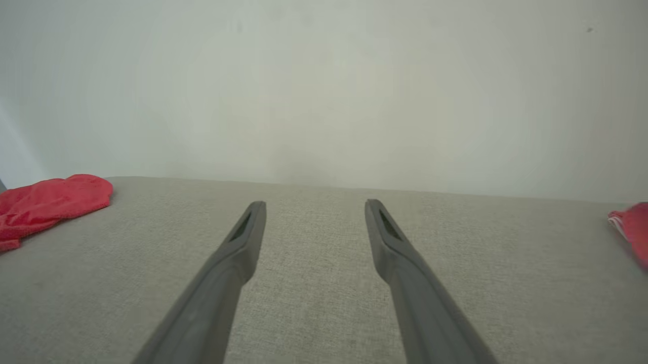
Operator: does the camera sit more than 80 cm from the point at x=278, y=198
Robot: No
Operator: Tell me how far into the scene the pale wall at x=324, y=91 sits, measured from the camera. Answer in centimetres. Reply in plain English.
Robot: From the viewpoint of this photo, the pale wall at x=324, y=91 is 48.4 cm away.
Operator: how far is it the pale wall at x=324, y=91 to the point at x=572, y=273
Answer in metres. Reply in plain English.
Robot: The pale wall at x=324, y=91 and the point at x=572, y=273 sit about 0.433 m from each other.
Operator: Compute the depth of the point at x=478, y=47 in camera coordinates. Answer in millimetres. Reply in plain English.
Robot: The range from the camera to the point at x=478, y=47 is 390 mm.
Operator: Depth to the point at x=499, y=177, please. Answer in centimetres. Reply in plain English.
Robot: Measured from the camera, the point at x=499, y=177 is 46.9 cm away.
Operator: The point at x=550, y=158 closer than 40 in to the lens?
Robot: Yes
